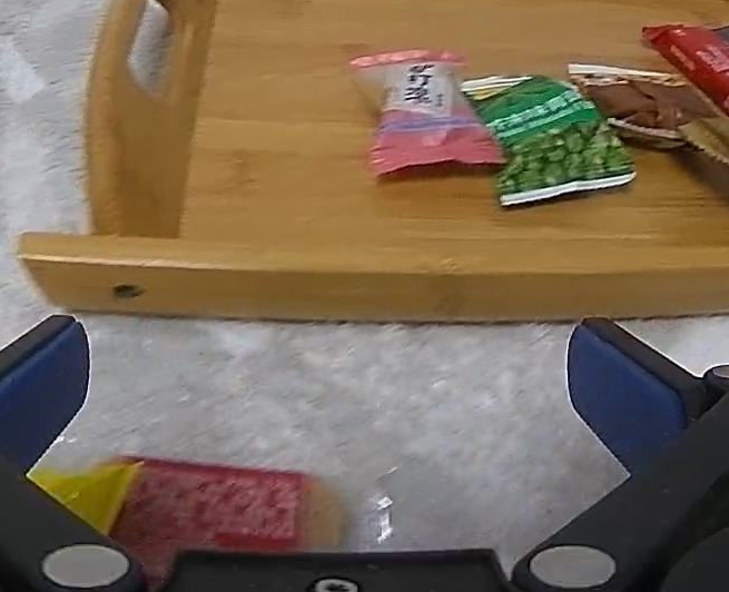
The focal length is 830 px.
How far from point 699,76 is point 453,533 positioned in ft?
0.82

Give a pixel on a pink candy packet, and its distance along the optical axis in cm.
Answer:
(420,115), 28.3 cm

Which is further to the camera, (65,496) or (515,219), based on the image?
(515,219)

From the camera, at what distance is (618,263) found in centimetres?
24.2

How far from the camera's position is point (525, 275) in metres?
0.24

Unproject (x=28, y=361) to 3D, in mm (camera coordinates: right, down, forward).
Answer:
(-49, 11, 117)

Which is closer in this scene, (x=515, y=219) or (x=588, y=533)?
(x=588, y=533)

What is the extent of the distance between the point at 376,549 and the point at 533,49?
0.25 meters

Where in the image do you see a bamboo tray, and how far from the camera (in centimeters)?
(518, 279), 23.9 centimeters

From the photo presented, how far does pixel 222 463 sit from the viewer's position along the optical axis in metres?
0.22

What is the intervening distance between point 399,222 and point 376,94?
0.214ft

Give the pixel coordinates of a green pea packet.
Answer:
(551,140)

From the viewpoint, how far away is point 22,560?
0.212 ft

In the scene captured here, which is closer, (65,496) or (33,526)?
(33,526)

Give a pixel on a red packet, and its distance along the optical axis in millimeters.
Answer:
(218,502), 202 millimeters

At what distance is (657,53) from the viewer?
0.38 metres

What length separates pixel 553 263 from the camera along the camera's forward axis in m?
0.24

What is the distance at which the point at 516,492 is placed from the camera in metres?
0.22

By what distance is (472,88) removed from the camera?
12.47 inches

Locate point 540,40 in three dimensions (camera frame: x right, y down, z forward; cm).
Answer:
(8.4, -11.9, 37.5)

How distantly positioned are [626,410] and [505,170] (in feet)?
0.55
